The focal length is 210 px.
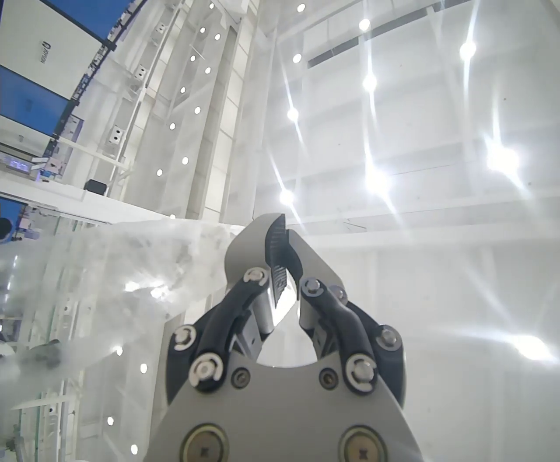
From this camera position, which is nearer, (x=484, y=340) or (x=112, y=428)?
(x=484, y=340)

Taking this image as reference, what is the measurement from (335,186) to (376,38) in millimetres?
3116

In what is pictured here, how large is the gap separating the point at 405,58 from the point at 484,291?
160.16 inches

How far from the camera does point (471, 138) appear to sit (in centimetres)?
293.4

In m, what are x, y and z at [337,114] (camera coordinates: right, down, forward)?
(1.063, -2.375, 4.215)

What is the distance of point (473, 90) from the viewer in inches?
115.97

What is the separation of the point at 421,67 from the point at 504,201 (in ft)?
8.771

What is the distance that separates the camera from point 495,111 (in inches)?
108.27

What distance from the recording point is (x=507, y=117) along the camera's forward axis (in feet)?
8.705

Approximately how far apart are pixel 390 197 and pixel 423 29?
319.5 cm

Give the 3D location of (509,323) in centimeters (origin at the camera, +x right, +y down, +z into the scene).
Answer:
(265.2, 110.3, 222.9)

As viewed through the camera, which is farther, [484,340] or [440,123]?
[440,123]

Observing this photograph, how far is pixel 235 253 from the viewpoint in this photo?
99 mm

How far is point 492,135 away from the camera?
2761mm

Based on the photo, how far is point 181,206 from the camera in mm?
5115

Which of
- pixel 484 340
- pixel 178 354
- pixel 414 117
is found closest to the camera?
pixel 178 354

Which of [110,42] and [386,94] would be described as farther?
[386,94]

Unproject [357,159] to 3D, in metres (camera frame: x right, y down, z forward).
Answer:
(1.335, -1.340, 3.889)

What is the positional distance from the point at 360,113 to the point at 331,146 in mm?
776

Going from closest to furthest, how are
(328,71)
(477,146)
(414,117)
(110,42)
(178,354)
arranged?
(178,354) < (110,42) < (477,146) < (414,117) < (328,71)

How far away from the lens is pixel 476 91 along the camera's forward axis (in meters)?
2.922

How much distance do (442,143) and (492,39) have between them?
190.7 centimetres

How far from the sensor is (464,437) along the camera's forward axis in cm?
224.9
